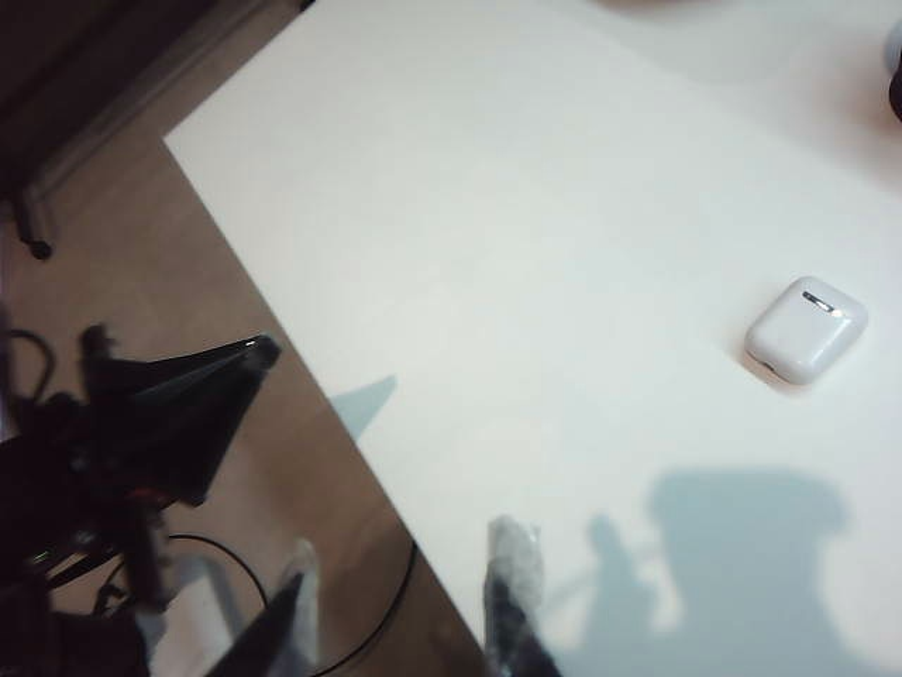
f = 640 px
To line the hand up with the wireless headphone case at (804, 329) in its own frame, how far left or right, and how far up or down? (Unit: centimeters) Right 18.6cm / down 9.3cm.
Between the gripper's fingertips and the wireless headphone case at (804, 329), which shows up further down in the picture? The gripper's fingertips.
